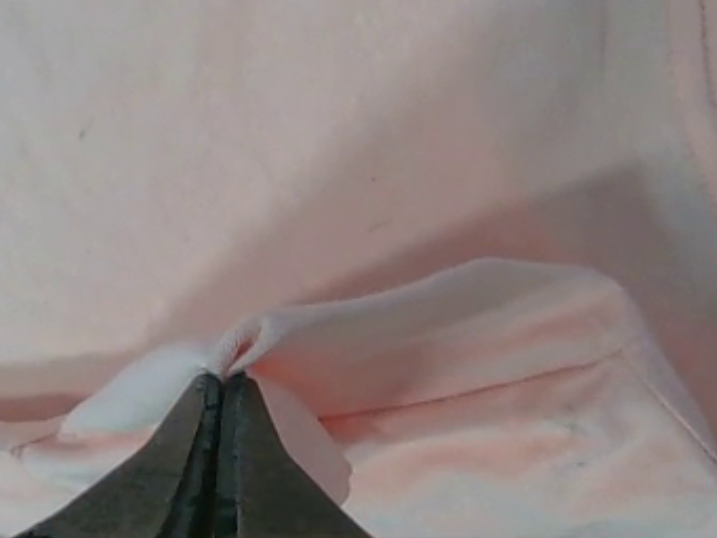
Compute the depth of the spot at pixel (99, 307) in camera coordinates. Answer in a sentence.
It's roughly 31.4 centimeters from the lens.
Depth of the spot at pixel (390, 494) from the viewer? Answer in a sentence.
I'd say 27.3 centimeters.
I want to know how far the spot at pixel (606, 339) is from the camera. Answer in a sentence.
I'd estimate 23.1 centimeters.
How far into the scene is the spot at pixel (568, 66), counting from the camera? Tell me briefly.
Looks like 23.2 centimeters.
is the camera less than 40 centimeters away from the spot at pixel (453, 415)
yep
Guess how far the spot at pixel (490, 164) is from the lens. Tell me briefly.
24.6 centimeters from the camera.
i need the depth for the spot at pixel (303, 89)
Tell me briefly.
26.0 centimeters or so.
